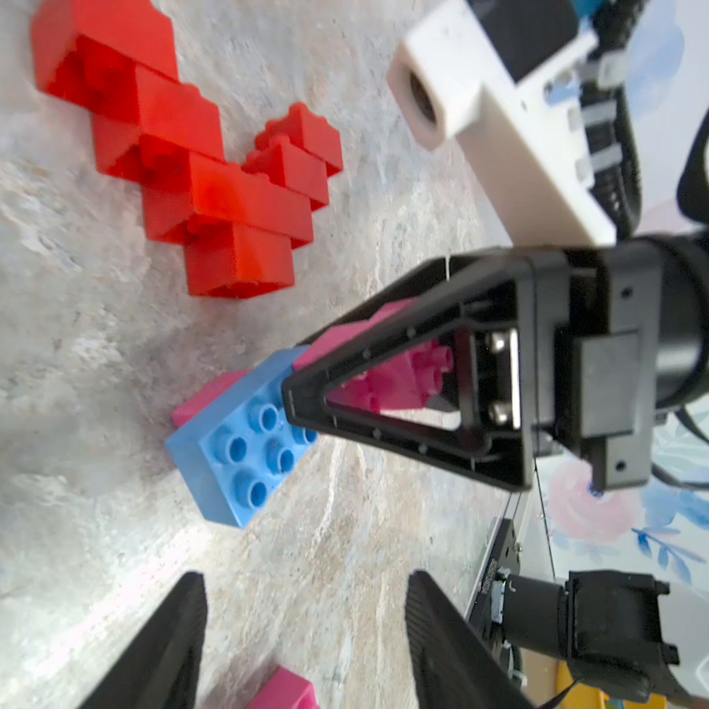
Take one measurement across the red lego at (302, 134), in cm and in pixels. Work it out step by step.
Physical size ≈ 3.7 cm
Edges: (268, 121), (341, 150)
Size in pixels = √((341 - 268)² + (150 - 121)²) = 79 px
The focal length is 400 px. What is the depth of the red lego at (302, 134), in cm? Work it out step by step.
Distance = focal length × physical size / size in pixels = 400 × 3.7 / 79 = 18.7 cm
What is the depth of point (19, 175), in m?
0.116
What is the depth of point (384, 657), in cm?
24.9
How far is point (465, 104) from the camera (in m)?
0.116
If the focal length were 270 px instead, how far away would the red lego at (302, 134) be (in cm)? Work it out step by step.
Distance = focal length × physical size / size in pixels = 270 × 3.7 / 79 = 12.6 cm
